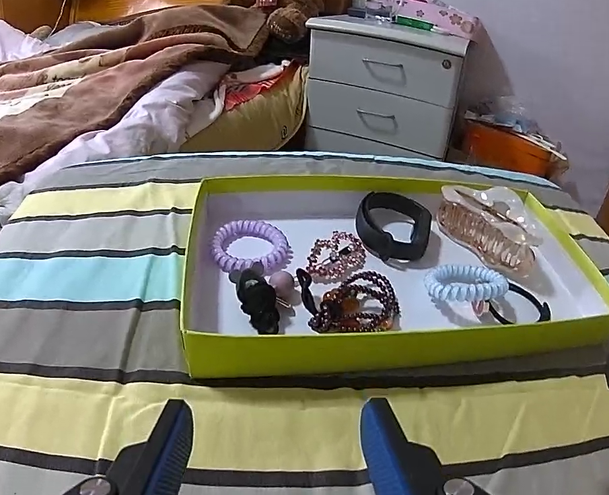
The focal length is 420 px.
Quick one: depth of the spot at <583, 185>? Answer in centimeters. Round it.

Approximately 125 centimeters.

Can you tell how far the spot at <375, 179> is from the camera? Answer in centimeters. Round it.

The camera is 31 centimeters from the spot at <375, 179>.

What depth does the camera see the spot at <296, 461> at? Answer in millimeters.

It's about 162 millimeters away.

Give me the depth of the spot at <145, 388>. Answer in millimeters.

It's roughly 183 millimeters from the lens.

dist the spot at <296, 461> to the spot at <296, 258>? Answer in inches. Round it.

Somewhere around 5 inches.

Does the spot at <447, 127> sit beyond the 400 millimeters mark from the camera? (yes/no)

yes

